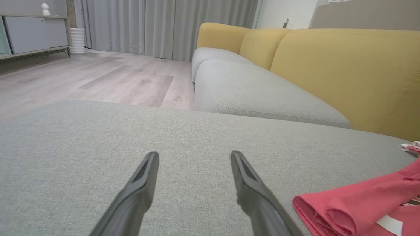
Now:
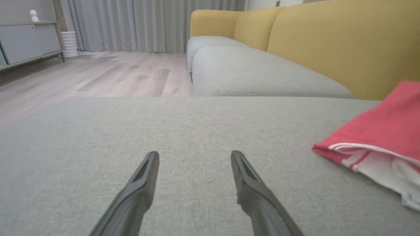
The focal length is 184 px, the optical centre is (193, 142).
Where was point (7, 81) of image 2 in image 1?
[10, 70]
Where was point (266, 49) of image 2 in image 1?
[269, 68]
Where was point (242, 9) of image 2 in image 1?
[250, 26]
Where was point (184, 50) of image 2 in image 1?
[190, 59]
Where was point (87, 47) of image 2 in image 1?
[95, 45]
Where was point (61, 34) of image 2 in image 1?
[70, 30]
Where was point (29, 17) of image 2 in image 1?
[40, 10]
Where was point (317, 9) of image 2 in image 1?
[322, 36]
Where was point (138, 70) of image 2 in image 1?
[142, 74]
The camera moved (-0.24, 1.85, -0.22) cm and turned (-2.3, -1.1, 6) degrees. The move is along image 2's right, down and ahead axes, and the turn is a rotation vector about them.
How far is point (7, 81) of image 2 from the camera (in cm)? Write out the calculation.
In image 1: (10, 70)
Lens distortion: too large to triangulate
Estimated depth ≈ 176.7 cm
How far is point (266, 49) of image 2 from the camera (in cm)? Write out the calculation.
In image 1: (269, 68)
Lens distortion: small
With the camera's turn undone = (269, 68) rotated by (2.3, 1.1, -6) degrees = (266, 51)
Shift in y = 51 - 49 = 2 px, too small to triangulate
Estimated depth ≈ 157.2 cm
